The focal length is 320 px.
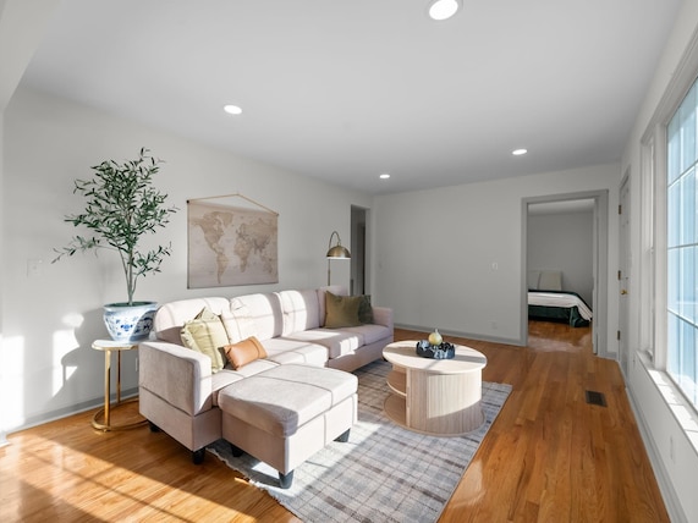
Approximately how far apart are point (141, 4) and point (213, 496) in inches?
97.2

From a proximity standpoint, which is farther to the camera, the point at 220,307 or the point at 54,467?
the point at 220,307

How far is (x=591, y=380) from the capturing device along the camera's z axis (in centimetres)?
343

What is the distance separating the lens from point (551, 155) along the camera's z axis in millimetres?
3868

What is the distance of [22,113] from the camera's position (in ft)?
7.43

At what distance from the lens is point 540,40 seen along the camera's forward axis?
1.82 metres

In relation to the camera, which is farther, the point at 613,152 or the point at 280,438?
the point at 613,152

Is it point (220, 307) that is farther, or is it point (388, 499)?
point (220, 307)

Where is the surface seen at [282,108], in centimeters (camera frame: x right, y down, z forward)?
(-54, -123, 258)

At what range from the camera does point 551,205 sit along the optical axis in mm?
6900

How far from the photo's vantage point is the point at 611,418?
2613 millimetres

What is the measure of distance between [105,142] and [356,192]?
3.75 meters

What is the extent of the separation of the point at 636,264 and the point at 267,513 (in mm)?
3313

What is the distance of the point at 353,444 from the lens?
2186mm

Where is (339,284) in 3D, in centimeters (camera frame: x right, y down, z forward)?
(-18, 38, 536)

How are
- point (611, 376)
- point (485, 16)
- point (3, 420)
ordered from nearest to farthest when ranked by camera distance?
point (485, 16) → point (3, 420) → point (611, 376)

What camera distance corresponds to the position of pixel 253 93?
236 centimetres

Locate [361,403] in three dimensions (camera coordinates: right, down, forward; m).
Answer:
(0.10, 1.23, 2.81)

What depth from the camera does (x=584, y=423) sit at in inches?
99.7

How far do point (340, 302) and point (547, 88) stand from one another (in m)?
2.79

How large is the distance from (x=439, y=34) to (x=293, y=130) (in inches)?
63.7

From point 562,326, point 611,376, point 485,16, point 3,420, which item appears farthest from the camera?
point 562,326

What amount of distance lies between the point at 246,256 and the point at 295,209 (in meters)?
1.08
